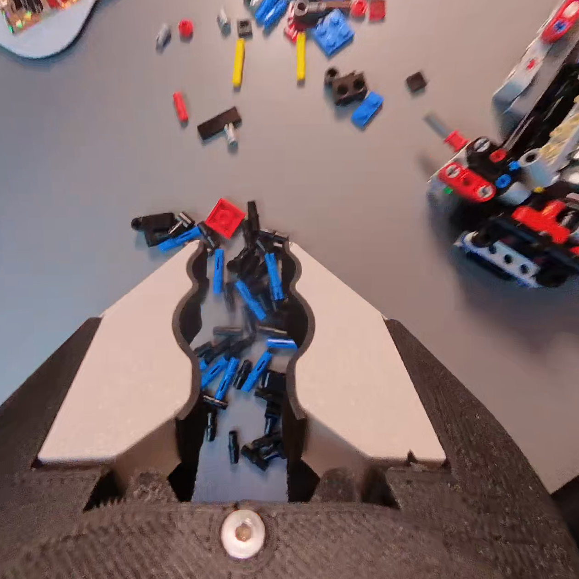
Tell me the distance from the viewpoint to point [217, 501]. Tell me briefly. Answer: The depth is 0.204 m.
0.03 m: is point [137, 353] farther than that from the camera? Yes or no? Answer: Yes
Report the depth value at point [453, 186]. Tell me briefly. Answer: 0.174 m.
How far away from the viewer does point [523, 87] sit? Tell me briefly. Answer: Depth: 0.180 m.
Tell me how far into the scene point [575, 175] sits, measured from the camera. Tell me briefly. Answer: I'd estimate 0.166 m.
